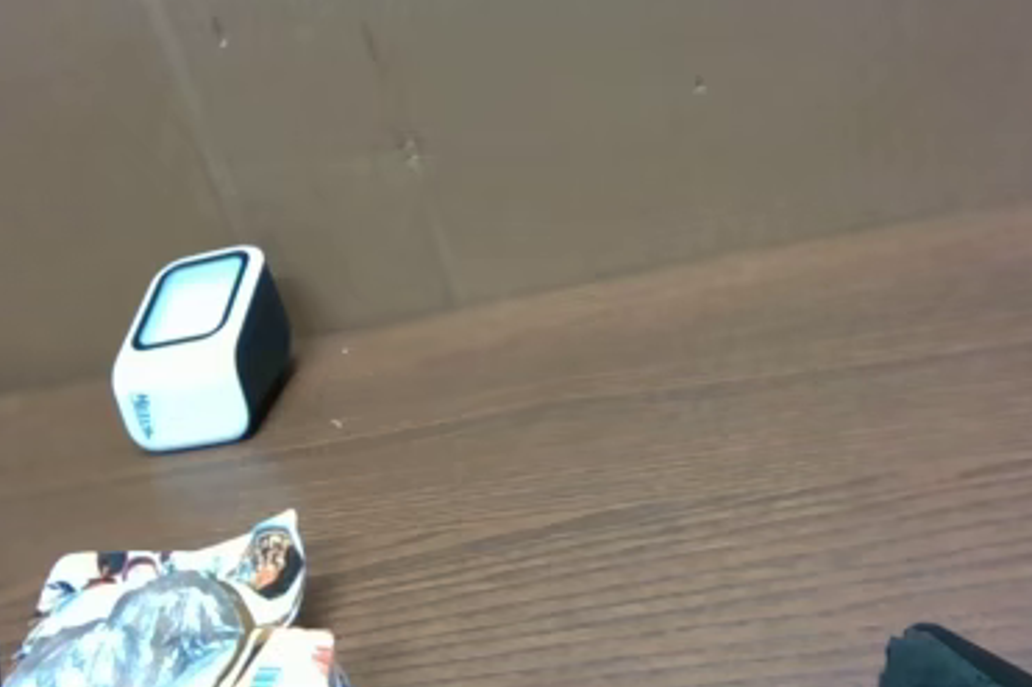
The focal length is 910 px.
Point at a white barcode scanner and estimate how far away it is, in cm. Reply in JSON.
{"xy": [198, 376], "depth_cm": 55.5}
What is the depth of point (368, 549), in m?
0.43
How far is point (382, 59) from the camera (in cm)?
59.3
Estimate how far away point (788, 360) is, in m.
0.47
